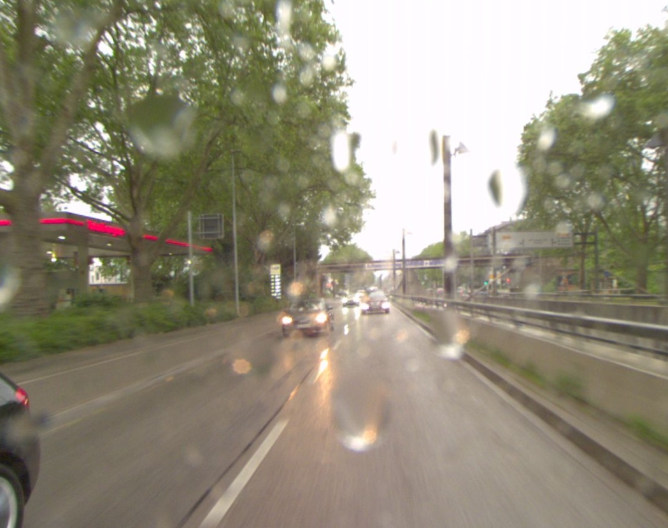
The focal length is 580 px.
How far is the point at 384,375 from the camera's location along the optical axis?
11.2 metres

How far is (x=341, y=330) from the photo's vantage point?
24.1 meters

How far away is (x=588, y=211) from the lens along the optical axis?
6084cm

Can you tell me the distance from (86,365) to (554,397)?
1082 cm

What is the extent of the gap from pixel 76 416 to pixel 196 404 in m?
1.73

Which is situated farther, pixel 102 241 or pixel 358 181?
pixel 358 181

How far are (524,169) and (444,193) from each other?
3606 cm

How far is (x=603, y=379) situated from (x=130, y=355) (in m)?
13.1

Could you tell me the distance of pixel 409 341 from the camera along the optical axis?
1824cm

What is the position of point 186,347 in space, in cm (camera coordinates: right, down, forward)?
(-430, 252, 1755)

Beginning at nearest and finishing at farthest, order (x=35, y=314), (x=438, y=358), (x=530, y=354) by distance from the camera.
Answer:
(x=530, y=354) → (x=438, y=358) → (x=35, y=314)

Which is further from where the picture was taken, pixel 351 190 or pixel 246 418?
pixel 351 190

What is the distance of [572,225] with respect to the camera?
72400 mm

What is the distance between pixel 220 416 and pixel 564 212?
6330 cm

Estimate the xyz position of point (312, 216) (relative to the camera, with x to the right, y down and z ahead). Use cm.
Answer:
(-219, -551, 7028)

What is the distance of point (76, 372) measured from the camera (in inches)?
497

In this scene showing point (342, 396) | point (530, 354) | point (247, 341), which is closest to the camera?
point (530, 354)

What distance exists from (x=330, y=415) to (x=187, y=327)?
19.1m

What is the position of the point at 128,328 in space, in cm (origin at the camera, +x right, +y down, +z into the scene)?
(-683, 223, 2014)

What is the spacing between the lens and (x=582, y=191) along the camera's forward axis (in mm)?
61240

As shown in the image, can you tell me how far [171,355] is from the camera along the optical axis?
52.1 feet

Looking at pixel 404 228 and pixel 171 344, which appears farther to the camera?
pixel 404 228

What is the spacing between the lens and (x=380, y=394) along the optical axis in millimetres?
9287
